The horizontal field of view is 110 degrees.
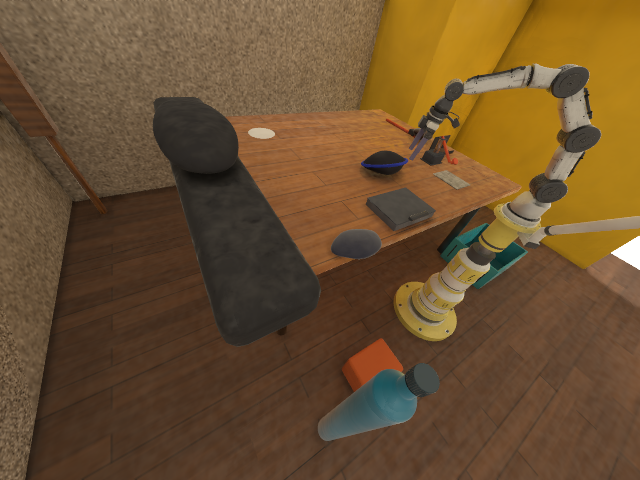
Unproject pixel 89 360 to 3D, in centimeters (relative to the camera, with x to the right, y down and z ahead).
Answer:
(-115.8, 60.6, 112.6)

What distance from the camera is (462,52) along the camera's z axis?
1900 mm

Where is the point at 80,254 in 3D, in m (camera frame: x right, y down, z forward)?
(-1.626, 0.098, 1.522)

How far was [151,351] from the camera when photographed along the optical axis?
1.189m

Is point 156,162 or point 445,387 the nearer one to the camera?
point 445,387

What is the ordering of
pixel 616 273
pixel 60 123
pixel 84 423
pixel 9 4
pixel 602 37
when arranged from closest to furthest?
pixel 84 423
pixel 9 4
pixel 60 123
pixel 602 37
pixel 616 273

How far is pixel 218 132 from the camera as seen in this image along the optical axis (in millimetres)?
834

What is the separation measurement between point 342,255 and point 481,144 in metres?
2.692

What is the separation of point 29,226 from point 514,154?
3.884 m

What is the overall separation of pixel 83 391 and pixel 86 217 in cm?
133.7

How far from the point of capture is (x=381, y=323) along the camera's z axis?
1.474 meters

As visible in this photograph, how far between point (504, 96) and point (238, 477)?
351.3cm

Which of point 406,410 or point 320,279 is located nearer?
point 406,410

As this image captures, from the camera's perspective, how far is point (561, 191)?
80.5 centimetres

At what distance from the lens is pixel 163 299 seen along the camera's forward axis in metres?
1.388

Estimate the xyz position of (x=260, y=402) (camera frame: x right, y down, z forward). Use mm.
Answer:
(-293, 800, 1104)

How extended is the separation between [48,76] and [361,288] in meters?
2.370

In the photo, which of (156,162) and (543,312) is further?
(156,162)

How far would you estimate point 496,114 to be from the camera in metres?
2.338

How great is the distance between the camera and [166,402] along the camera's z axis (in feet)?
3.464

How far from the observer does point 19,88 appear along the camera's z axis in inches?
46.19

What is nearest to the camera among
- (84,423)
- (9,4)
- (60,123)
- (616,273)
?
(84,423)

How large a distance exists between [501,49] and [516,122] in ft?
2.238
